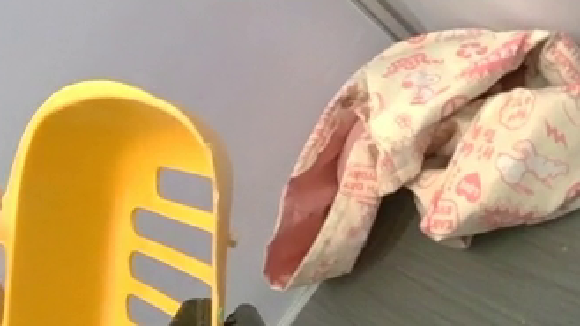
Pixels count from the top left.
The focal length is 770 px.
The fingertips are 42.6 cm off the table.
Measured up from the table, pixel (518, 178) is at 6.5 cm.
